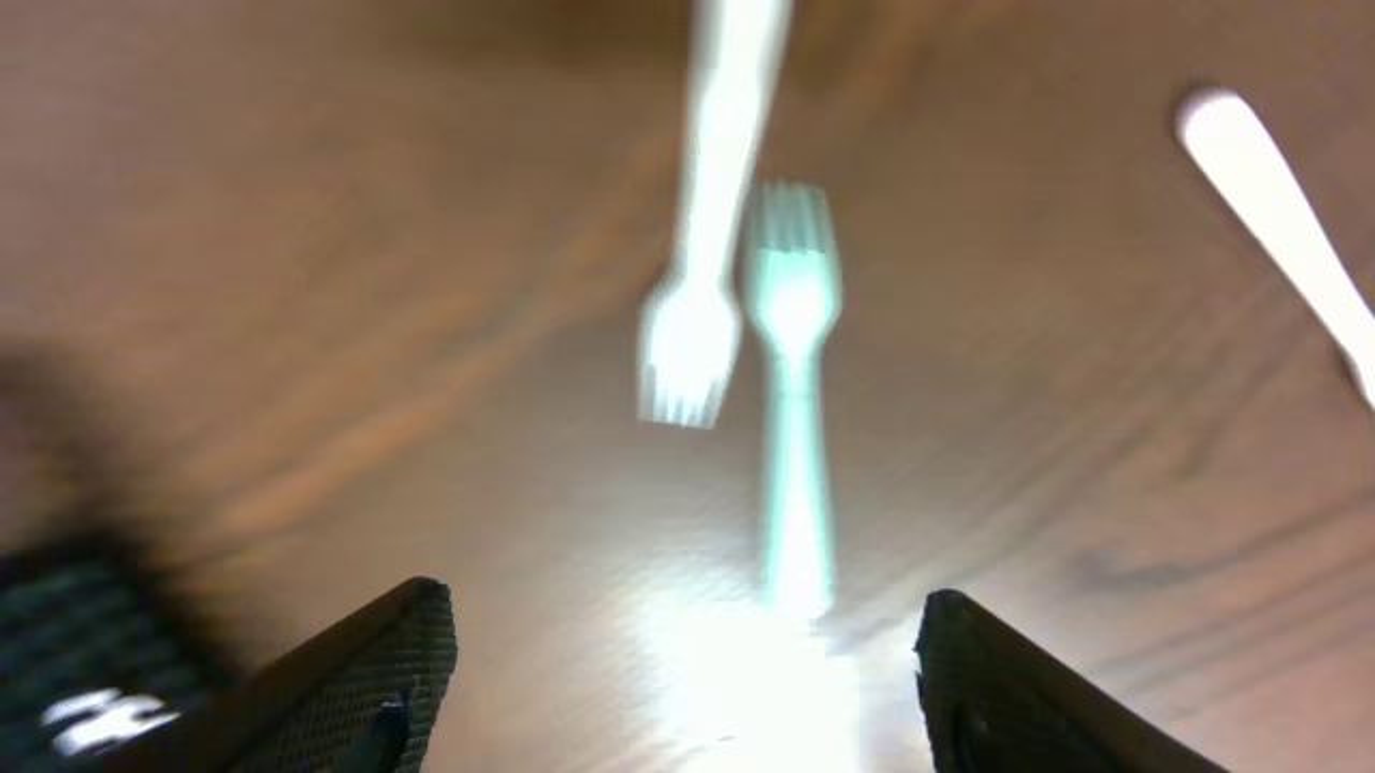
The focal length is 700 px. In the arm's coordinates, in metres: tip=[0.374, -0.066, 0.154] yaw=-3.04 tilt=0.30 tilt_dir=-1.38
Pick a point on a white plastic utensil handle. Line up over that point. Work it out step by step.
White plastic utensil handle: at (733, 56)
Going straight down, the gripper lands at: (695, 420)
Offset right in the image ≈ 0.012 m
Offset up in the image ≈ 0.124 m
Image right, in the arm's axes = (cos(yaw), sin(yaw)) = (cos(-3.04), sin(-3.04)) = (-0.995, -0.101)
Image up, in the arm's axes = (-sin(yaw), cos(yaw)) = (0.101, -0.995)
Move = offset right · image right + offset up · image up = 0.012 · (-0.995, -0.101) + 0.124 · (0.101, -0.995) = (0.001, -0.125) m
New position = tip + move = (0.374, -0.066) + (0.001, -0.125) = (0.375, -0.191) m
Length of the move = √(0.001² + (-0.125)²) = 0.125 m
Lined up before the move (within 0.02 m)? 0.125 ≥ 0.02, so no
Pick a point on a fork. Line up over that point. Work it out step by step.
Fork: at (795, 267)
Going straight down, the gripper lands at: (695, 420)
Offset right in the image ≈ 0.035 m
Offset up in the image ≈ 0.055 m
Image right, in the arm's axes = (cos(yaw), sin(yaw)) = (cos(-3.04), sin(-3.04)) = (-0.995, -0.101)
Image up, in the arm's axes = (-sin(yaw), cos(yaw)) = (0.101, -0.995)
Move = offset right · image right + offset up · image up = 0.035 · (-0.995, -0.101) + 0.055 · (0.101, -0.995) = (-0.029, -0.058) m
New position = tip + move = (0.374, -0.066) + (-0.029, -0.058) = (0.345, -0.124) m
Length of the move = √((-0.029)² + (-0.058)²) = 0.065 m
Lined up before the move (within 0.02 m)? 0.065 ≥ 0.02, so no
